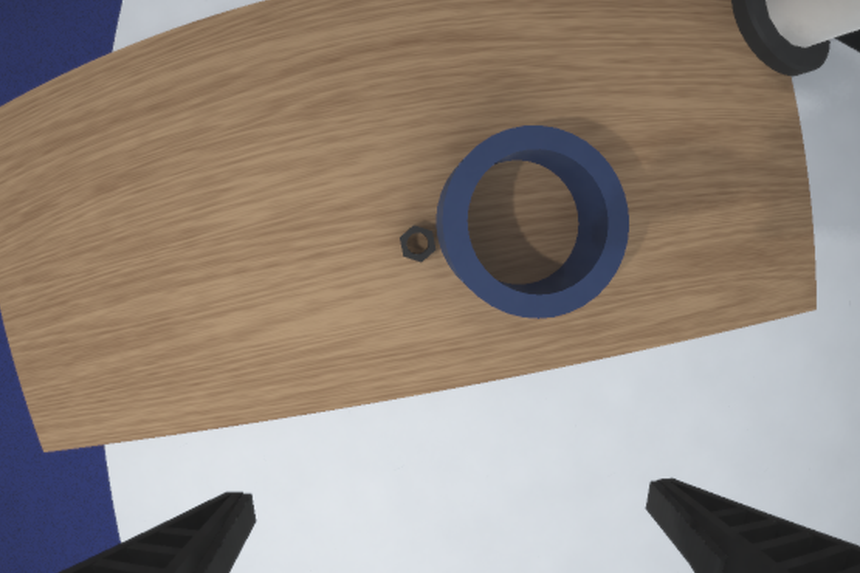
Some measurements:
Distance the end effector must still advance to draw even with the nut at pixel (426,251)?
204 millimetres
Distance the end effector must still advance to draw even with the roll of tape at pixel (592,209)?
189 millimetres
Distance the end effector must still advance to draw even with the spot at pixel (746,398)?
226 millimetres
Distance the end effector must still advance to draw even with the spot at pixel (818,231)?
225 millimetres
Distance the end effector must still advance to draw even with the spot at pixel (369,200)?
213 millimetres
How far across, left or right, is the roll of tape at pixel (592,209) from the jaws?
92 millimetres right
